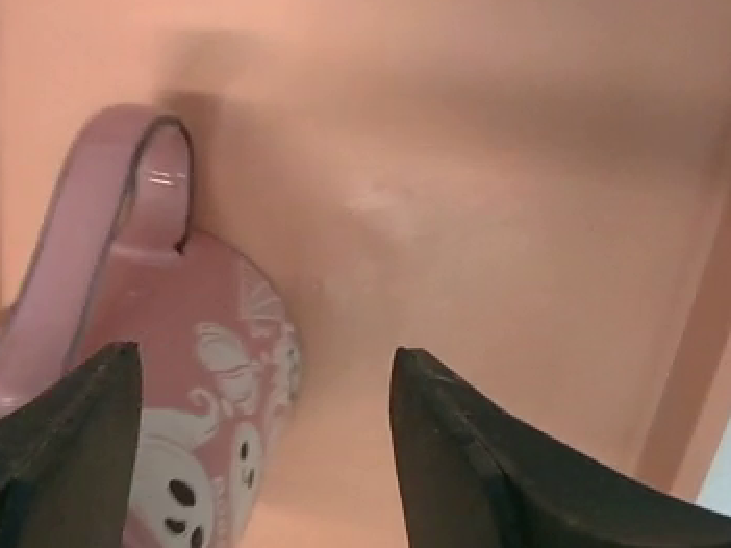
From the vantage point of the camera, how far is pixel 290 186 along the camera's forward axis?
0.24 metres

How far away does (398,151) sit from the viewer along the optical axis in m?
0.23

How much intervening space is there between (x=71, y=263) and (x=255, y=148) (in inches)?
3.06

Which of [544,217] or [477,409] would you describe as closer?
[477,409]

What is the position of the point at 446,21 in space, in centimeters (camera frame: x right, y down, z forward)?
(2.1, -6.5, 21.3)

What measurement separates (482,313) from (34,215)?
14.2 cm

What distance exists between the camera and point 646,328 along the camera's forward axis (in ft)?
0.79

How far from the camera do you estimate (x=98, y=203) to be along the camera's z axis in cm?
17.8

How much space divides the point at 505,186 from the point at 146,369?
0.11 metres

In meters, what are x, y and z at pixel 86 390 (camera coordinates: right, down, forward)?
(-0.039, 0.016, 0.112)

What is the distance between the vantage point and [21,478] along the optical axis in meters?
0.08

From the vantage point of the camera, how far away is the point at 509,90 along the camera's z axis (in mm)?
218

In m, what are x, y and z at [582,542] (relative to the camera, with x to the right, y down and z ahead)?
(0.016, 0.020, 0.063)

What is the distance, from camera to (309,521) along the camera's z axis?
0.28 metres

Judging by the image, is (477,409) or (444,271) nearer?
(477,409)

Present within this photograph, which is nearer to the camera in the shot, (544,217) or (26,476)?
(26,476)

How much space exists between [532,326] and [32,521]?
183mm

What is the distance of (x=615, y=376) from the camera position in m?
0.25

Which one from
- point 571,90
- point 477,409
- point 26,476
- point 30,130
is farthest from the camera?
point 30,130

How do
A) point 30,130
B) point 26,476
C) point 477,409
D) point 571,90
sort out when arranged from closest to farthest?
point 26,476 < point 477,409 < point 571,90 < point 30,130

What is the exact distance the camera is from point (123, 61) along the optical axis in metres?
0.23

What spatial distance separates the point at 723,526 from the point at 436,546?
48 mm

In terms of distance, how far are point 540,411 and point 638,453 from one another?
0.03m
